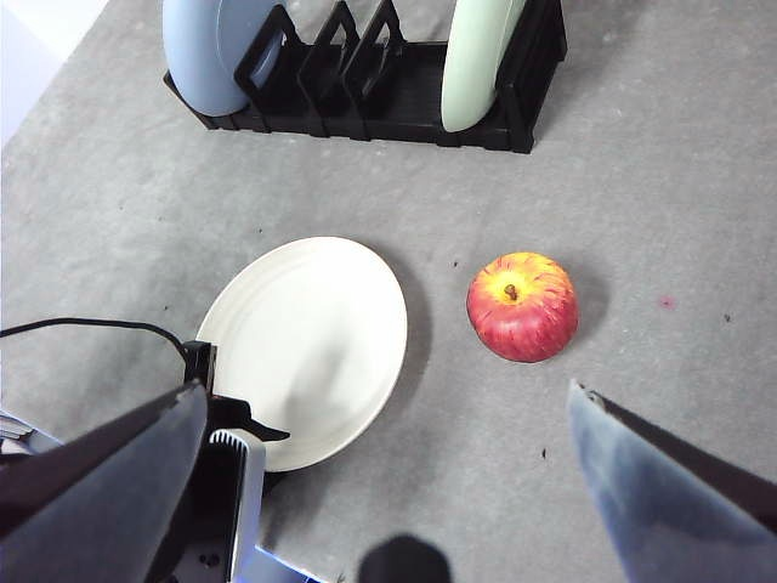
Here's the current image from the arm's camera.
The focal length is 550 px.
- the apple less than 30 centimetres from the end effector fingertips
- Yes.
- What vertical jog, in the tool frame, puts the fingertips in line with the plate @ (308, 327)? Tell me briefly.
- Go 13.2 centimetres down.
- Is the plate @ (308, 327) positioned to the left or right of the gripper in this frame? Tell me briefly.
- The plate @ (308, 327) is positioned to the gripper's left.
